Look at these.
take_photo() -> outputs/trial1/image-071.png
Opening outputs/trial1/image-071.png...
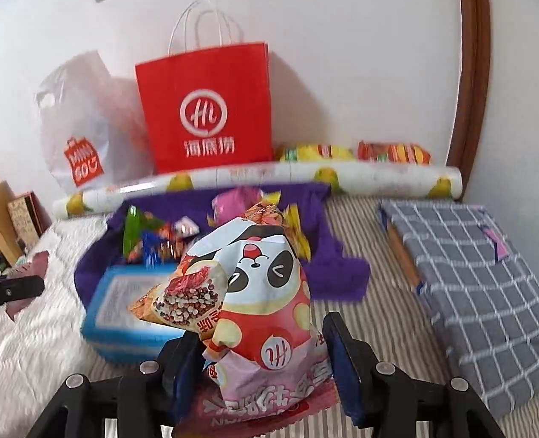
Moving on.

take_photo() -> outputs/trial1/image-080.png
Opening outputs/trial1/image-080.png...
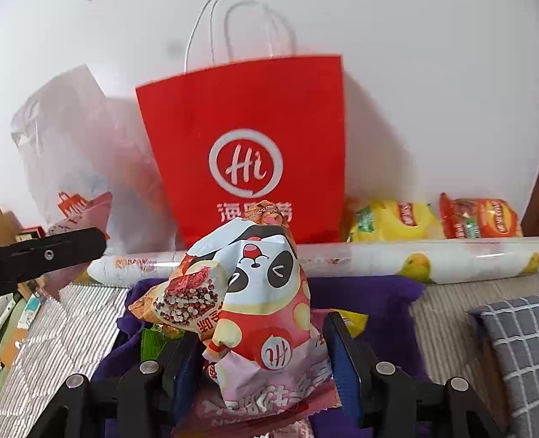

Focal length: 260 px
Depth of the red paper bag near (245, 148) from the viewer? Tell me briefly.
278 mm or so.
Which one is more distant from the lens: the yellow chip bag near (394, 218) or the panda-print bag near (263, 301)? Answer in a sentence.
My answer is the yellow chip bag.
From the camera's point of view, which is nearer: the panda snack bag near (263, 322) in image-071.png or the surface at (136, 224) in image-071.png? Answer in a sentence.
The panda snack bag near (263, 322) in image-071.png sits closer.
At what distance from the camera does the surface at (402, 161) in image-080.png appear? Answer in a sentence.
It's 378 mm away.
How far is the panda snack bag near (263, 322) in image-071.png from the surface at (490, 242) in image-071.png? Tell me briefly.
Estimated: 411 mm.
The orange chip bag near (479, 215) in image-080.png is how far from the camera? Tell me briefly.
Somewhere near 334 mm.
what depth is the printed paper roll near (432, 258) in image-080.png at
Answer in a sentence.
I'd estimate 274 mm.
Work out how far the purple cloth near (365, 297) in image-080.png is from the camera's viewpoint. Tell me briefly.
Estimated at 277 mm.
